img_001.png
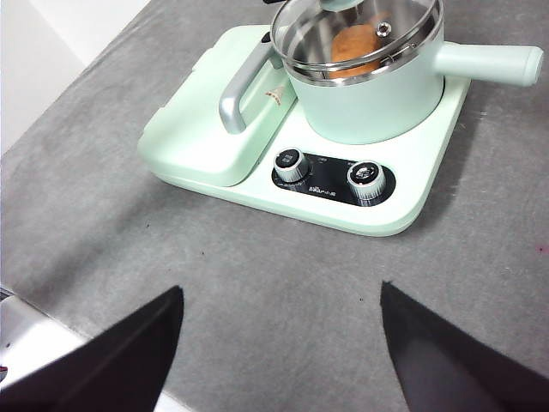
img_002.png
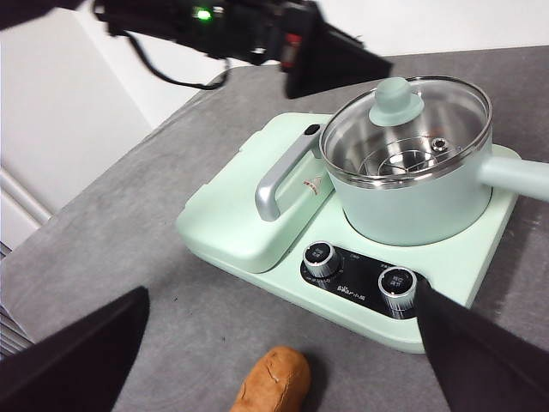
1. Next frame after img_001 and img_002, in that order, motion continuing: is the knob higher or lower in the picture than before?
lower
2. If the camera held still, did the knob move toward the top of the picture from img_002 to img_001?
yes
